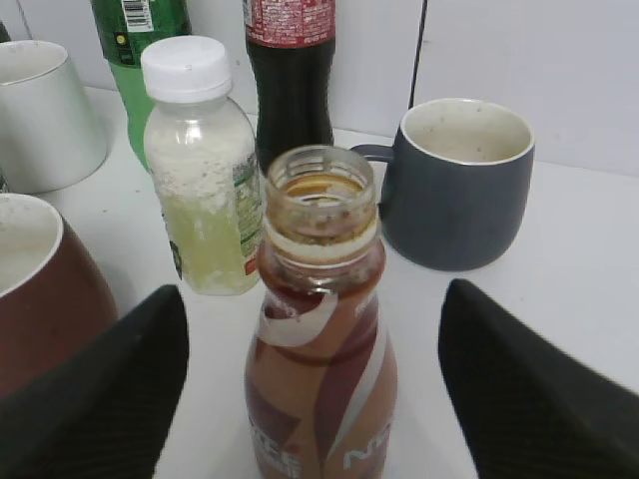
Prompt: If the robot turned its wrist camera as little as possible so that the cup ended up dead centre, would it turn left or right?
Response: Right.

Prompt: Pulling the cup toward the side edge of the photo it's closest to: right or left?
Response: Right.

